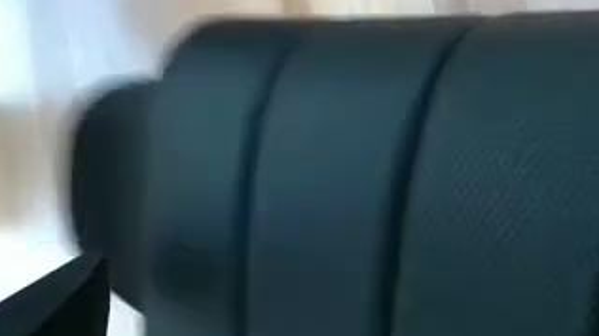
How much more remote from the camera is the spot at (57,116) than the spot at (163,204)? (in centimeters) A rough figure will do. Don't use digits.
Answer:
nineteen centimetres
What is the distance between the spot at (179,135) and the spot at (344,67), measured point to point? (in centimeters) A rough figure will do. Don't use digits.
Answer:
four centimetres
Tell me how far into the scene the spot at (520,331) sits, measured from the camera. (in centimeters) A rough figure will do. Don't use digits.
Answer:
eight centimetres
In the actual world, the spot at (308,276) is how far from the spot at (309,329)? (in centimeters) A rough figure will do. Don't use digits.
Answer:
one centimetre
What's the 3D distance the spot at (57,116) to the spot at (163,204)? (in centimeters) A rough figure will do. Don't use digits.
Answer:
twenty-one centimetres
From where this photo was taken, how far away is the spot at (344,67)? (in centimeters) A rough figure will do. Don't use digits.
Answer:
ten centimetres
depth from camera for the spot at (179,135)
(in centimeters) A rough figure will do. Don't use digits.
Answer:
twelve centimetres
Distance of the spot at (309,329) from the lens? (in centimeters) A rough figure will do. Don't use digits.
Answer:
ten centimetres
